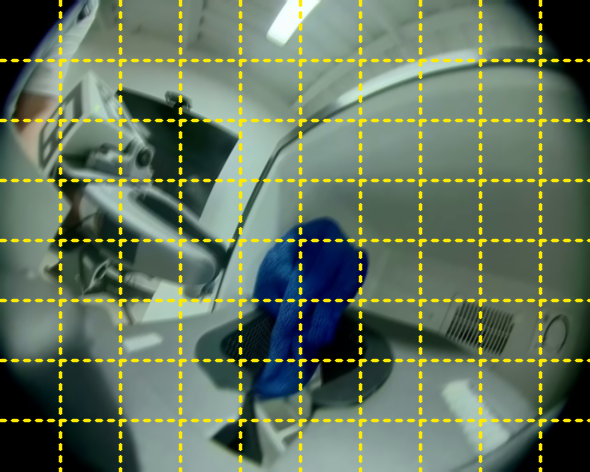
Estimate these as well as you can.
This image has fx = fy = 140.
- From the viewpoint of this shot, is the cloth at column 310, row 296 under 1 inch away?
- nope
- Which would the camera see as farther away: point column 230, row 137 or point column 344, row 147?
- point column 230, row 137
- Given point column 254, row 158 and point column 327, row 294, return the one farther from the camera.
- point column 254, row 158
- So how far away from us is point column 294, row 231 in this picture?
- ~4 inches
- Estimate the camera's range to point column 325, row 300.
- ~3 inches
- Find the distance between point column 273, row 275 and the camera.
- ~3 inches
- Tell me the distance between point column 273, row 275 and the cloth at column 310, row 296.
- ~1 inch
